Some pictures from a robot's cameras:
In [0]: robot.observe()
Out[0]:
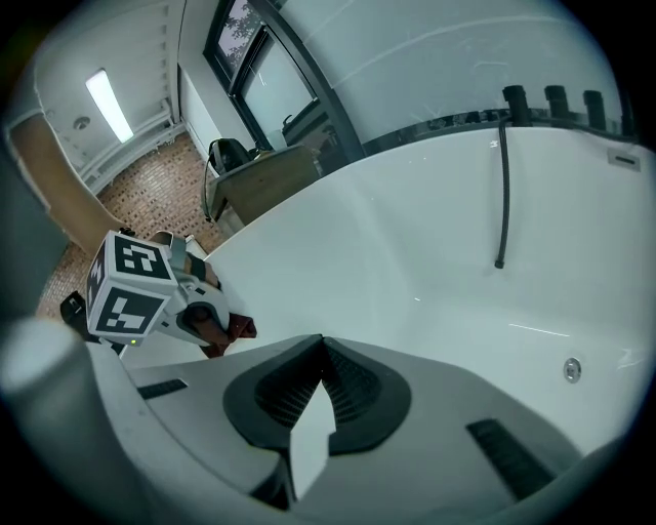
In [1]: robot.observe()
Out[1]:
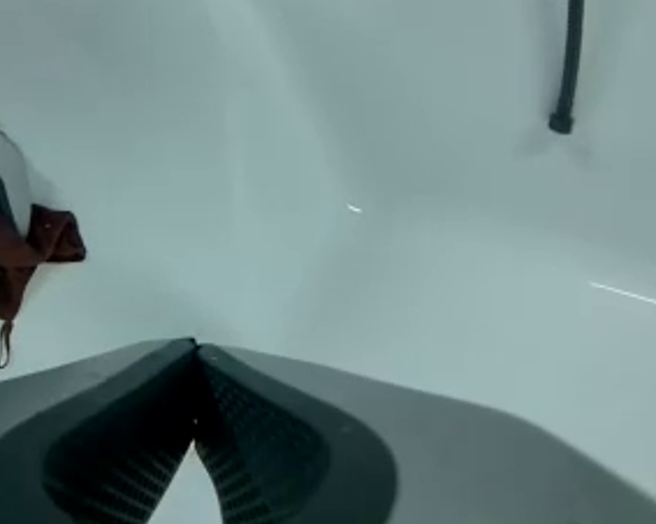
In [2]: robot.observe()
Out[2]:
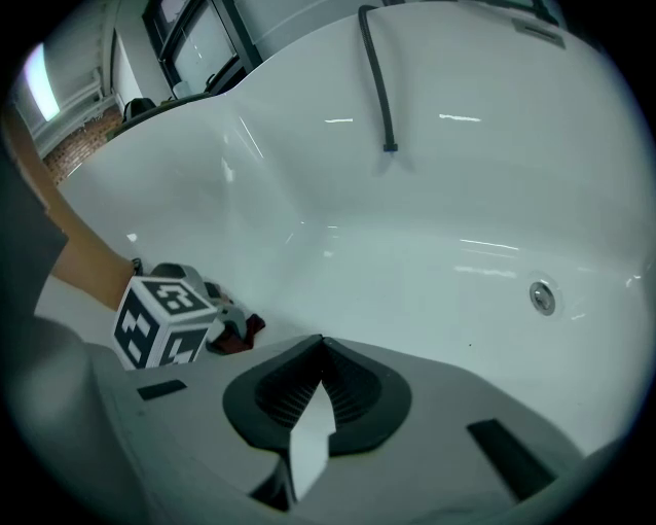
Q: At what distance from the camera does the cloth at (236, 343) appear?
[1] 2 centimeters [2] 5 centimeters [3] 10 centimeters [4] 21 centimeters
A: [4] 21 centimeters
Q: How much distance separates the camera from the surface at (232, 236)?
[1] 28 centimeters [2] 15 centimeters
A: [1] 28 centimeters
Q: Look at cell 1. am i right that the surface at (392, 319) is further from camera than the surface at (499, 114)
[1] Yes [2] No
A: [1] Yes
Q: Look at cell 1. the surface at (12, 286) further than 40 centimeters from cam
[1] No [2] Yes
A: [1] No
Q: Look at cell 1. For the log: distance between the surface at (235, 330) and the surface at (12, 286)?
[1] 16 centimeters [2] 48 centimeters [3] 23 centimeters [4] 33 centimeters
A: [3] 23 centimeters
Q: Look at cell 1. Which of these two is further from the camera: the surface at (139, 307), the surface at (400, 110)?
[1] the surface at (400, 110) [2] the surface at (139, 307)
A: [1] the surface at (400, 110)
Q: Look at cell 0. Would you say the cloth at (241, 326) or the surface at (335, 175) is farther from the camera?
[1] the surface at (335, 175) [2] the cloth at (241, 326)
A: [1] the surface at (335, 175)
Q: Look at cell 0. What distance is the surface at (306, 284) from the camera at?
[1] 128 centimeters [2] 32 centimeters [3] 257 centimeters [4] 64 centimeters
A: [2] 32 centimeters
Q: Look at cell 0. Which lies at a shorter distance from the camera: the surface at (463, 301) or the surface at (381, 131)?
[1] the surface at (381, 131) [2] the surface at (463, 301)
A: [2] the surface at (463, 301)
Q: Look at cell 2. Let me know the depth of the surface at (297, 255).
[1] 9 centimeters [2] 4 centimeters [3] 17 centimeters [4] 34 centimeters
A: [4] 34 centimeters
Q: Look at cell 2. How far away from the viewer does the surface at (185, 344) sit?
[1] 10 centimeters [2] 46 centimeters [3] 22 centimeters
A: [1] 10 centimeters
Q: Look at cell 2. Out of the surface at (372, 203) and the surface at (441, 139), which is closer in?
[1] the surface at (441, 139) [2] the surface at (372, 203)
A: [1] the surface at (441, 139)
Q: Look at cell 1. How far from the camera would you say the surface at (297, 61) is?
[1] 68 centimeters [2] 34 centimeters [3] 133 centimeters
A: [2] 34 centimeters
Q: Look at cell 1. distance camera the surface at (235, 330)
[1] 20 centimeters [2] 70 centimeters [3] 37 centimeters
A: [3] 37 centimeters
